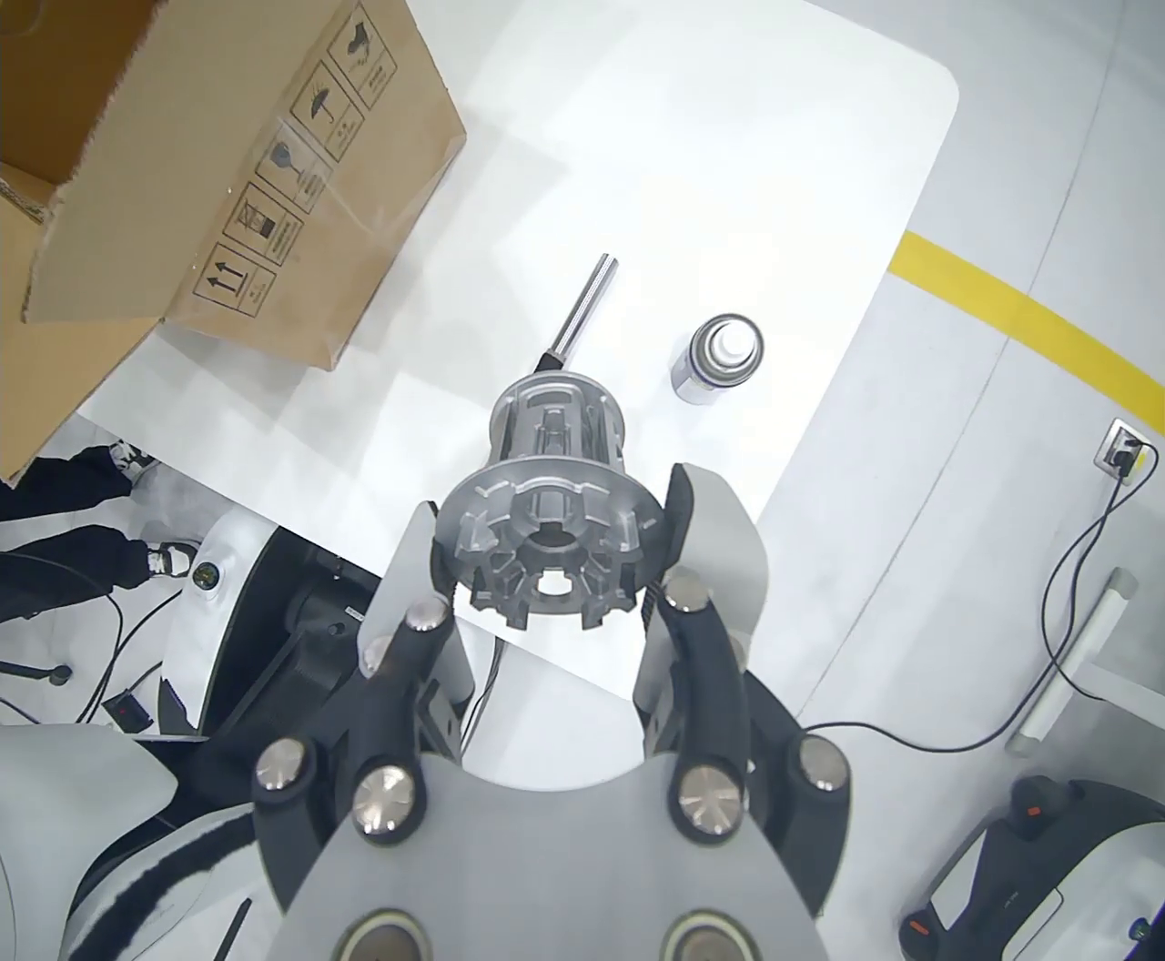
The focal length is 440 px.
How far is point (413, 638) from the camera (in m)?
0.082
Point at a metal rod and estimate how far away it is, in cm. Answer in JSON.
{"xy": [608, 265], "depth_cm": 35.6}
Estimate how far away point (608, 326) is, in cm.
37.0
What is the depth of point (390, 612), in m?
0.093
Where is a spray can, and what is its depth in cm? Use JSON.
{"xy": [722, 355], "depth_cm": 26.3}
